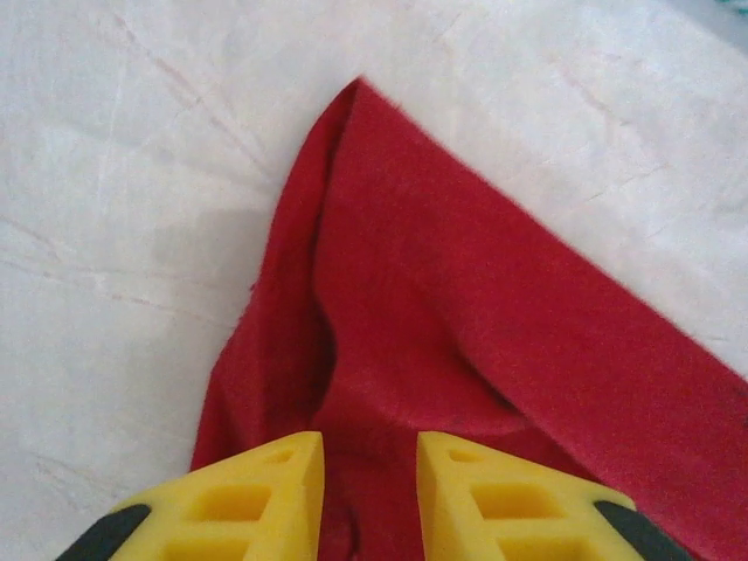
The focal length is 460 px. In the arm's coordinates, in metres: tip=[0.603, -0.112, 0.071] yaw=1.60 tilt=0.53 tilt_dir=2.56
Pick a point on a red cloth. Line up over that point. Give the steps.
Red cloth: pixel (416, 306)
Where the gripper would land: (327, 405)
Offset right in the picture ≈ 0.028 m
Offset up in the picture ≈ 0.027 m
Picture right, in the arm's axes = (cos(yaw), sin(yaw)) = (cos(1.60), sin(1.60)) = (-0.029, 1.000)
Picture up, in the arm's axes = (-sin(yaw), cos(yaw)) = (-1.000, -0.029)
Move = offset right · picture right + offset up · picture up = 0.028 · (-0.029, 1.000) + 0.027 · (-1.000, -0.029) = (-0.028, 0.027) m
Target = tip + move = (0.603, -0.112) + (-0.028, 0.027) = (0.575, -0.085) m
Distance to move = √((-0.028)² + 0.027²) = 0.039 m
Lined up to begin with (within 0.02 m)? 0.039 ≥ 0.02, so no
